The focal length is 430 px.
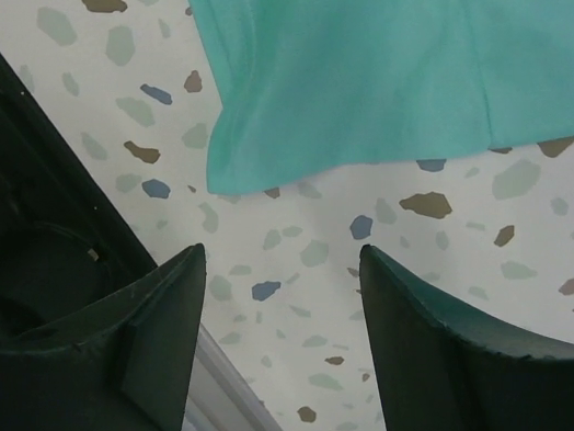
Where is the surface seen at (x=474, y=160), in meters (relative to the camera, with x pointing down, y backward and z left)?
(-0.027, -0.209, -0.091)

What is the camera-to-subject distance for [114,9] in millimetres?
190

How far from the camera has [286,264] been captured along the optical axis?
0.255 meters

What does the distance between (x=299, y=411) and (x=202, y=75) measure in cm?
25.2

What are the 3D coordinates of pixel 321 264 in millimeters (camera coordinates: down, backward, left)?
(29, -252, -20)

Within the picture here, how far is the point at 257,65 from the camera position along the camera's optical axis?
0.196 m

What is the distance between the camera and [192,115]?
0.213 metres

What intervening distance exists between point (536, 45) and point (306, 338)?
207mm

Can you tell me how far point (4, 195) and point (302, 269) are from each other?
0.574ft

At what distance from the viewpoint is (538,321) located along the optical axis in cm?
25.6

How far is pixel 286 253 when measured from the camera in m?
0.251

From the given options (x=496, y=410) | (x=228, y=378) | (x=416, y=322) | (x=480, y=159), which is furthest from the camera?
(x=228, y=378)

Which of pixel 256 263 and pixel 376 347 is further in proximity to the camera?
pixel 256 263

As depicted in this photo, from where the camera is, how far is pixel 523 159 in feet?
0.675

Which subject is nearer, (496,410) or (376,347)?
(496,410)

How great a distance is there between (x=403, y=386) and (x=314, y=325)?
187mm

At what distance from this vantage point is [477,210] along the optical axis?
0.730 ft

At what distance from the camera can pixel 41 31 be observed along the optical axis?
199mm

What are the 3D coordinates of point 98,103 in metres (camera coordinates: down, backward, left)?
(-0.057, -0.215, 0.096)

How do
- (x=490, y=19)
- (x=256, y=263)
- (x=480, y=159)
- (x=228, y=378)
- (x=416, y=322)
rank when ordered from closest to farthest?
1. (x=416, y=322)
2. (x=490, y=19)
3. (x=480, y=159)
4. (x=256, y=263)
5. (x=228, y=378)

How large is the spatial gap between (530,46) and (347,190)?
0.338 ft

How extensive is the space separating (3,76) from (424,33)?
202mm

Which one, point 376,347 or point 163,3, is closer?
point 376,347
